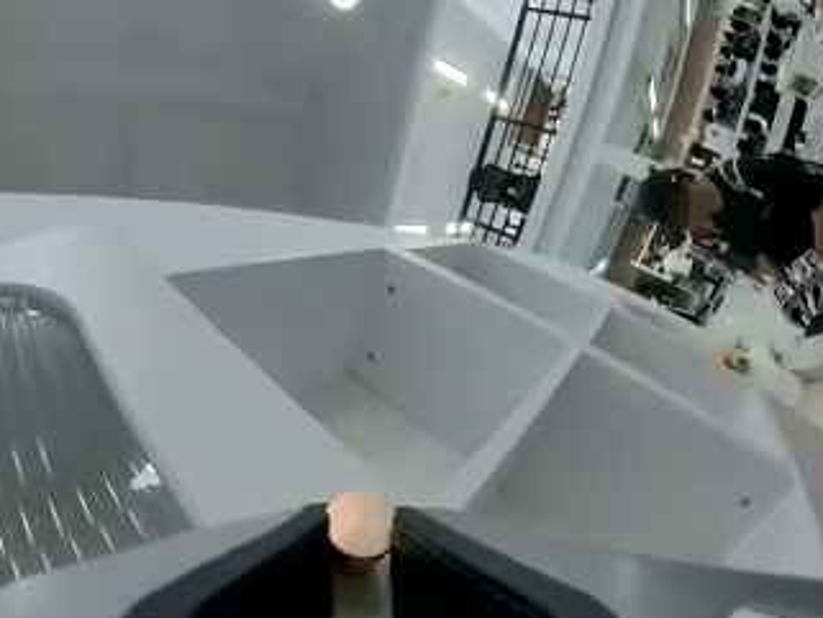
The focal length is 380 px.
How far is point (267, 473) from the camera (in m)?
0.131
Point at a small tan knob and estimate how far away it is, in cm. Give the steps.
Location: (357, 521)
Endpoints: (360, 493), (360, 560)
Size in the image = 560 - 493 = 67 px
Actual size ~ 1.6 cm
Distance = focal length * actual size / size in the image = 380 * 1.6 / 67 = 9.1 cm
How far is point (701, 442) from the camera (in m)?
0.352
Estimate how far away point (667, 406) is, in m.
0.375
